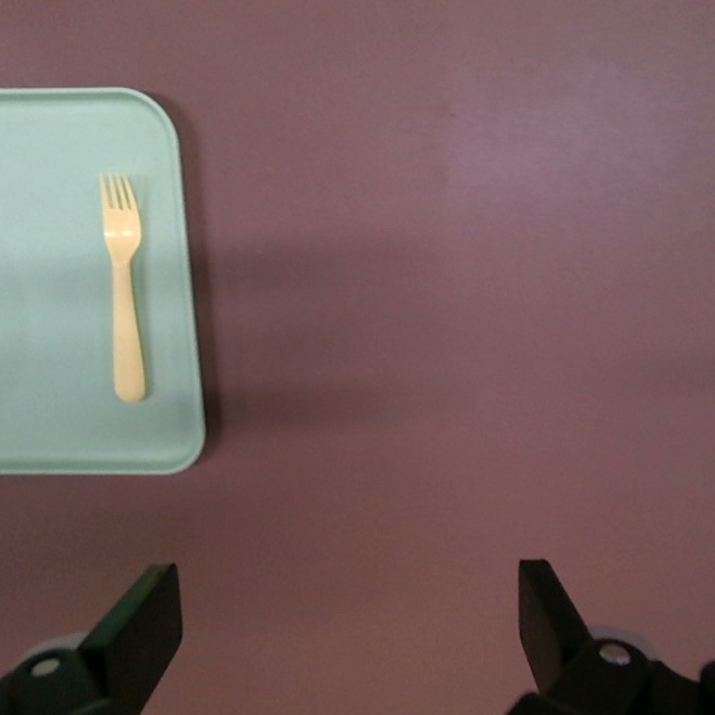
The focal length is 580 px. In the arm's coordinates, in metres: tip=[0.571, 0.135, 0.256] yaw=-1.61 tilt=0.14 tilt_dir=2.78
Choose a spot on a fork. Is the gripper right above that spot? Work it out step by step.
Fork: pixel (121, 212)
Going straight down, the gripper lands at: (385, 354)
Error right in the picture: about -0.175 m
Error up in the picture: about 0.101 m
Picture right, in the arm's axes = (cos(yaw), sin(yaw)) = (cos(-1.61), sin(-1.61)) = (-0.039, -0.999)
Picture up, in the arm's axes = (-sin(yaw), cos(yaw)) = (0.999, -0.039)
Move = error right * picture right + error up * picture up = -0.175 * (-0.039, -0.999) + 0.101 * (0.999, -0.039) = (0.108, 0.171) m
Goal = tip + move = (0.571, 0.135) + (0.108, 0.171) = (0.679, 0.306) m
Distance to move = sqrt(0.108^2 + 0.171^2) = 0.202 m
Lined up (within 0.02 m)? 0.202 >= 0.02, so no
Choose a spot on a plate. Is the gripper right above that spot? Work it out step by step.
Plate: pixel (8, 261)
Going straight down, the gripper lands at: (385, 354)
Error right in the picture: about -0.260 m
Error up in the picture: about 0.070 m
Picture right, in the arm's axes = (cos(yaw), sin(yaw)) = (cos(-1.61), sin(-1.61)) = (-0.039, -0.999)
Picture up, in the arm's axes = (-sin(yaw), cos(yaw)) = (0.999, -0.039)
Move = error right * picture right + error up * picture up = -0.260 * (-0.039, -0.999) + 0.070 * (0.999, -0.039) = (0.080, 0.257) m
Goal = tip + move = (0.571, 0.135) + (0.080, 0.257) = (0.651, 0.392) m
Distance to move = sqrt(0.080^2 + 0.257^2) = 0.269 m
Lined up (within 0.02 m)? 0.269 >= 0.02, so no
